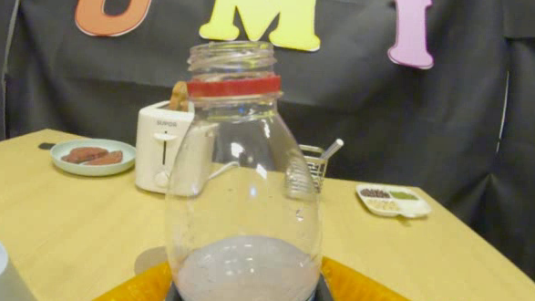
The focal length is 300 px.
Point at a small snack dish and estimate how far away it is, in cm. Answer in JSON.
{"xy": [389, 201], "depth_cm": 57.2}
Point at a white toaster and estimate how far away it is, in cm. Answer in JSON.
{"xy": [162, 123], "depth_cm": 48.5}
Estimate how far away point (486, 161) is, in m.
0.777
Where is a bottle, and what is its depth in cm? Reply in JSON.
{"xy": [243, 237], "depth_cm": 9.3}
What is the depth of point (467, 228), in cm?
47.2
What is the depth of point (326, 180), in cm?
70.5
